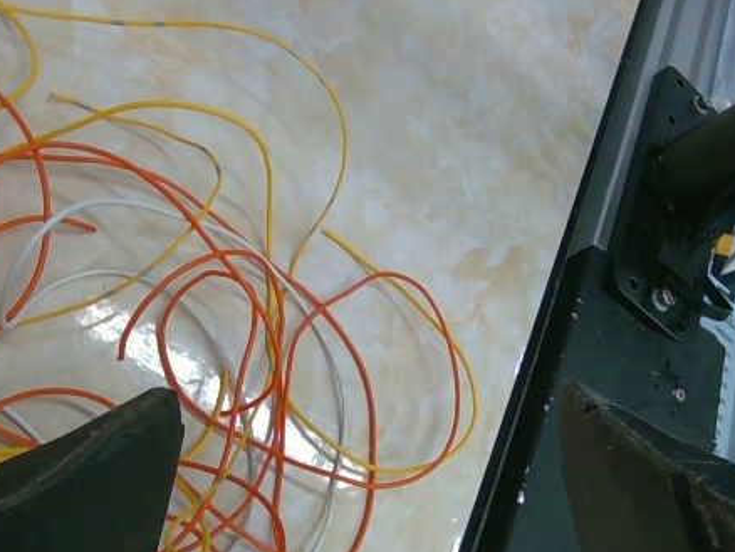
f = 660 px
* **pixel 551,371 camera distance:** 31.4 centimetres
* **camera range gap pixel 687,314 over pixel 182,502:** 16.6 centimetres
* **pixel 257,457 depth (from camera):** 22.5 centimetres
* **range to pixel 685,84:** 45.6 centimetres
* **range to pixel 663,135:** 41.9 centimetres
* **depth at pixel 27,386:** 19.5 centimetres
